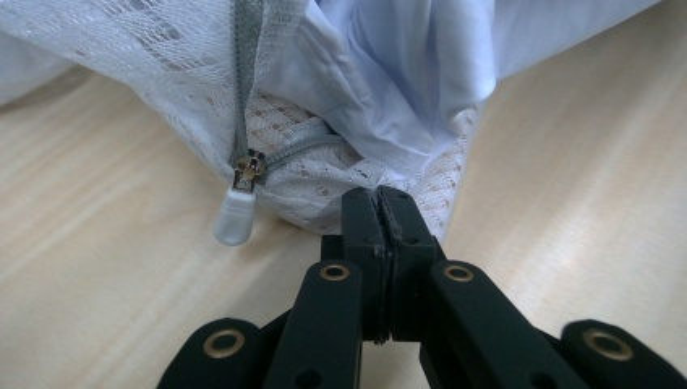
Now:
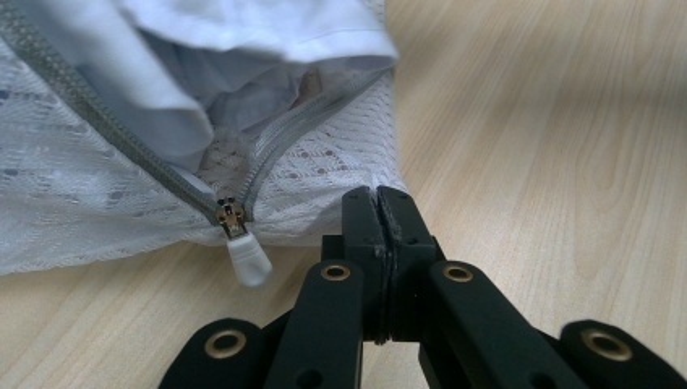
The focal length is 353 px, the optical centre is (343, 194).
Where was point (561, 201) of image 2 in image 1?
out of view
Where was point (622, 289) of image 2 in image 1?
out of view
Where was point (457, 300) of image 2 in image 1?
on the gripper
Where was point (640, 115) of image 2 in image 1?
out of view
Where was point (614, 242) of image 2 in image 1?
out of view
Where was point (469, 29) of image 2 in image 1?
out of view
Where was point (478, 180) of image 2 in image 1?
[658, 170]
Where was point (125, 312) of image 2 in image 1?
[245, 276]
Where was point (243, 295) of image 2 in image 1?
hidden
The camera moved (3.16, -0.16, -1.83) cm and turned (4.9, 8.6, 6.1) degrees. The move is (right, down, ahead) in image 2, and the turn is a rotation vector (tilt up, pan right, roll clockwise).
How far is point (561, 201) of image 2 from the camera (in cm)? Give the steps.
Same point in image 1: out of view, so can't triangulate
Depth by eye ~ 16.3 cm
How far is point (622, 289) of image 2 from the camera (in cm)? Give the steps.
Same point in image 1: out of view, so can't triangulate
Depth by eye ~ 14.7 cm
